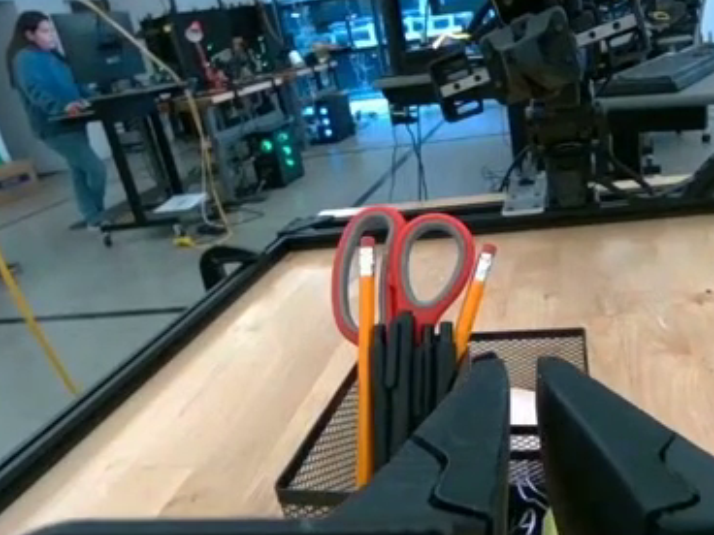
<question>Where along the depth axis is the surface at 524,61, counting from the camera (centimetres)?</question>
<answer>Depth: 46.5cm.</answer>
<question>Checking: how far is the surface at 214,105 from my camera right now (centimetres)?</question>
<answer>Roughly 441.7cm.</answer>
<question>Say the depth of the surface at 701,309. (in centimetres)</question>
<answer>That's 47.4cm.</answer>
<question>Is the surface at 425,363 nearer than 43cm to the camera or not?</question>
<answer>Yes</answer>
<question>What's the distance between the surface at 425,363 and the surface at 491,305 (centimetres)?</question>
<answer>That's roughly 30.2cm.</answer>
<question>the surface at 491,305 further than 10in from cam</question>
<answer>Yes</answer>
